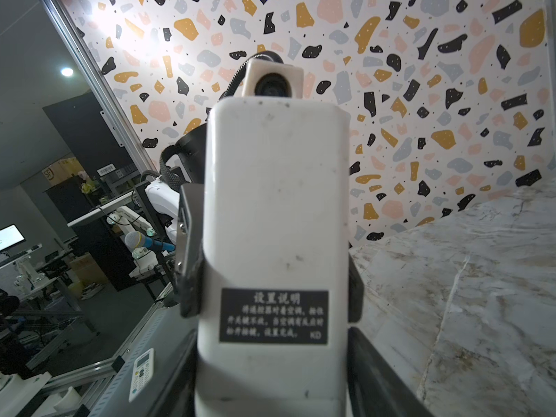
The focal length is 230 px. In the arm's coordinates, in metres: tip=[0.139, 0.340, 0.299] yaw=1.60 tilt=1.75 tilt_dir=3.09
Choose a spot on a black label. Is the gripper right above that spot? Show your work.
Black label: pixel (275, 317)
Going straight down, the gripper lands: below the image
Error right in the image ~ 0.009 m
Error up in the image ~ -0.010 m, ignoring height (the point only appears above the landing spot because of the viewpoint)
Image right, in the arm's axes = (cos(yaw), sin(yaw)) = (cos(1.60), sin(1.60)) = (-0.029, 1.000)
Image up, in the arm's axes = (-sin(yaw), cos(yaw)) = (-1.000, -0.029)
Move = error right * image right + error up * image up = 0.009 * (-0.029, 1.000) + (-0.010) * (-1.000, -0.029) = (0.010, 0.009) m
Goal = tip + move = (0.139, 0.340) + (0.010, 0.009) = (0.149, 0.349) m
Distance to move = sqrt(0.010**2 + 0.009**2) = 0.013 m
Lined up (within 0.02 m)? 0.013 < 0.02, so yes
